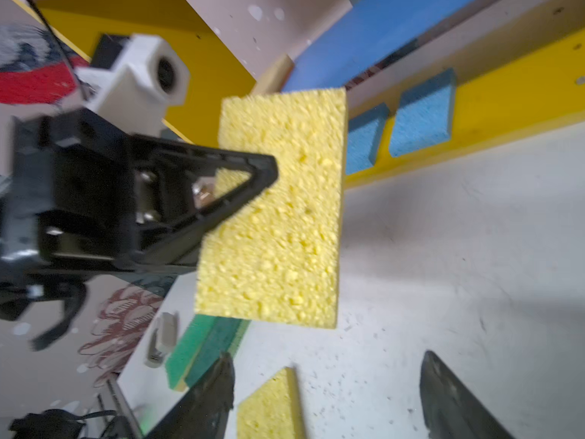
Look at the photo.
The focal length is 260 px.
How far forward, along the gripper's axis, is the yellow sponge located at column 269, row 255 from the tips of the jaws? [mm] 53 millimeters
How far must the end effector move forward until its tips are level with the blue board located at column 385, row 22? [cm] 22.5 centimeters
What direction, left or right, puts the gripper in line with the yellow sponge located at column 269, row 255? left
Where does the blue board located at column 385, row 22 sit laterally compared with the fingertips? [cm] 5.7 centimeters right
